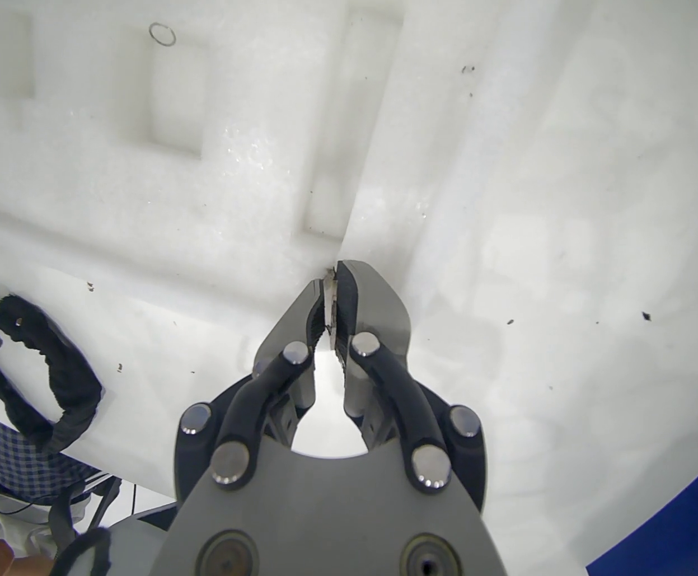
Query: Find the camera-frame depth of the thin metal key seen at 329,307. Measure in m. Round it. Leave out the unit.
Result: 0.12
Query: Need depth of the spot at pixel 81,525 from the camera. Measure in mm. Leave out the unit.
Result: 636
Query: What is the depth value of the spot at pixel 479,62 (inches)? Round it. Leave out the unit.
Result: 4
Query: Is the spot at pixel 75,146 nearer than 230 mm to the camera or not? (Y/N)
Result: Y.
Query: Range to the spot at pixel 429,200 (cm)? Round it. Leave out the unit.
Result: 12
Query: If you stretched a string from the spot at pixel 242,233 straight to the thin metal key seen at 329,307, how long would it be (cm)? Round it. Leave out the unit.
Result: 7
